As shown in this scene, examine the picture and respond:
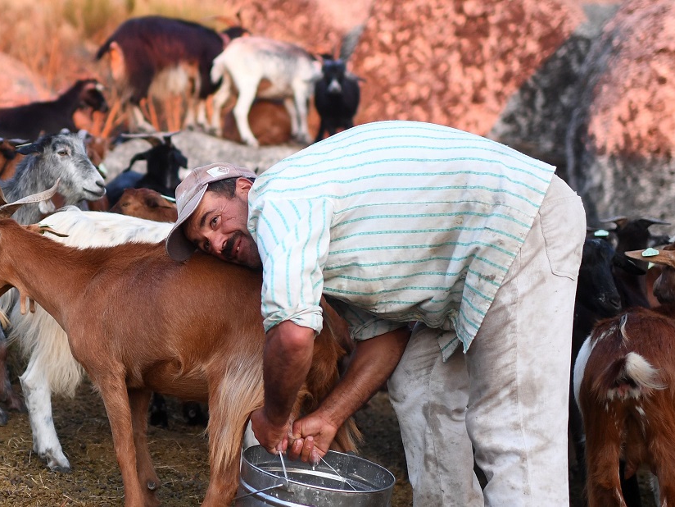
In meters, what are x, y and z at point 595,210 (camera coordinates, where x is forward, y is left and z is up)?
(8.11, -2.40, 0.40)

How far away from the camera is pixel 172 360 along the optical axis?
3591 mm

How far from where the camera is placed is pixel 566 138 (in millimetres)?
9152

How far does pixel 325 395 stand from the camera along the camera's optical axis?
140 inches

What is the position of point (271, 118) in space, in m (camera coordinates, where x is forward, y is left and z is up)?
(9.78, 0.74, 1.51)

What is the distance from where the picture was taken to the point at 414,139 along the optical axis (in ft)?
9.47

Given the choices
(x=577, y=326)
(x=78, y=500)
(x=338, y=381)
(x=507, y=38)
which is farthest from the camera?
(x=507, y=38)

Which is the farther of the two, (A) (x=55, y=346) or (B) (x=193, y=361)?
(A) (x=55, y=346)

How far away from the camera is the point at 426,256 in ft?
9.48

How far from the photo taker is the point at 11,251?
3.92 metres

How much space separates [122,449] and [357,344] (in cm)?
112

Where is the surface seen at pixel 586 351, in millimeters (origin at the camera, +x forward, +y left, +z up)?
(4193, -1198, -470)

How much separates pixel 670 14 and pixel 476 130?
8.48 ft

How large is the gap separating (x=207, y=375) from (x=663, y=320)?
216 centimetres

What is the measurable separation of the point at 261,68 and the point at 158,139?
2.40 m

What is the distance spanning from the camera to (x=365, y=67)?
34.5 ft

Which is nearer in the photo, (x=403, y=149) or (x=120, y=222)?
(x=403, y=149)

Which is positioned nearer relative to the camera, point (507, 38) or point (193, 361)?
point (193, 361)

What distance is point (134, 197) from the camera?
588 centimetres

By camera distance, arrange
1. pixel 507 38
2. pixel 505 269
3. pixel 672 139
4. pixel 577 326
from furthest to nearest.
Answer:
pixel 507 38 → pixel 672 139 → pixel 577 326 → pixel 505 269

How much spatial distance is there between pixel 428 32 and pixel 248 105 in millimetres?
2530

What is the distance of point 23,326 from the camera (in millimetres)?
4754

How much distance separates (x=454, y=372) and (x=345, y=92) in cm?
603
